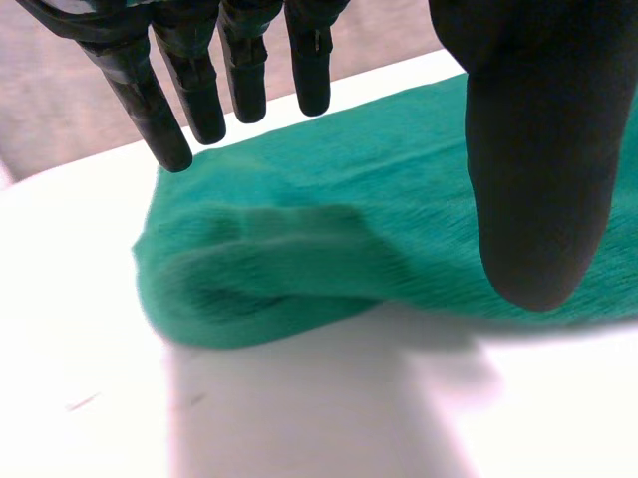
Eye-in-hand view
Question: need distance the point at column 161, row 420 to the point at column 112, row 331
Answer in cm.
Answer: 7.7 centimetres or so.

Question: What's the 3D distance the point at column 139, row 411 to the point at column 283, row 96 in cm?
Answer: About 60.9 centimetres apart.

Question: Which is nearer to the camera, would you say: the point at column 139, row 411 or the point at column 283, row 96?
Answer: The point at column 139, row 411.

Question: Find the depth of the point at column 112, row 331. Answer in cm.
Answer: It's about 20.0 centimetres away.

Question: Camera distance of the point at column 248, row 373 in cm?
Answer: I'd estimate 15.3 centimetres.

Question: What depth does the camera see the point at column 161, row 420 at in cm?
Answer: Looks like 14.3 centimetres.

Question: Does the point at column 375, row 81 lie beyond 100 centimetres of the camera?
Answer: No.

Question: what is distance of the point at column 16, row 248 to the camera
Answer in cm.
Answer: Roughly 34.5 centimetres.

